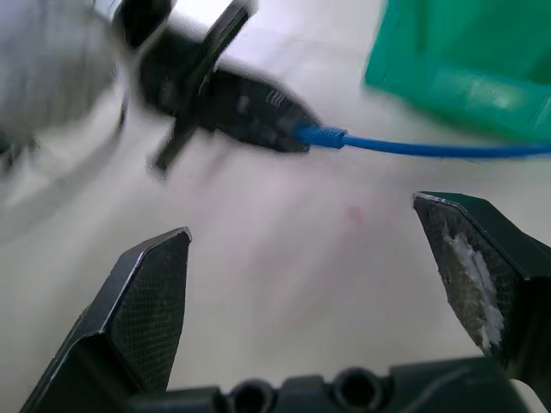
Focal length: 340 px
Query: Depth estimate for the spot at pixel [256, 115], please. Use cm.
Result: about 19.1 centimeters
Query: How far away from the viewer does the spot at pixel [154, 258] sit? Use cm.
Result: about 8.1 centimeters
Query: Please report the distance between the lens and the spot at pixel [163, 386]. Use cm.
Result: about 7.3 centimeters
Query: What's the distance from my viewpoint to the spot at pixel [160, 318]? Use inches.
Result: about 3.1 inches
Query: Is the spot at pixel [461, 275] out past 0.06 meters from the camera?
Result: yes
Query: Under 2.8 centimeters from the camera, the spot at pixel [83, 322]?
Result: no
